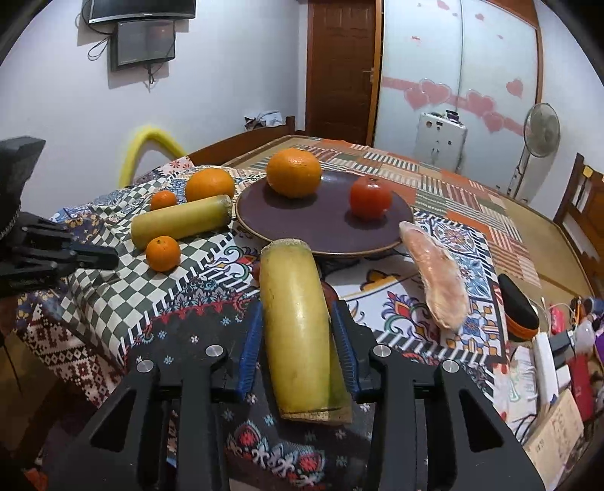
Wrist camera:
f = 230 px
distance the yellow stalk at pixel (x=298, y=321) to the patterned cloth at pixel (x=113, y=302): 16 cm
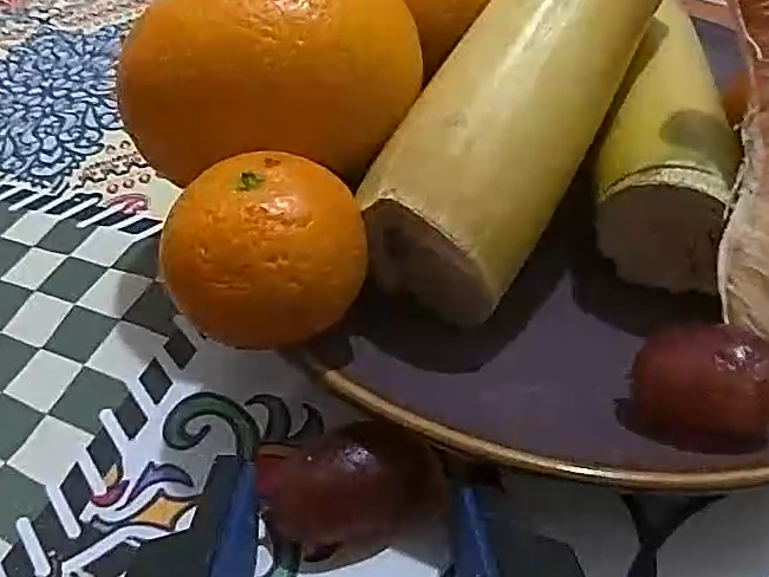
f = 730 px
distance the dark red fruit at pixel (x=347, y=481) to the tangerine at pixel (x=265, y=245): 4 cm
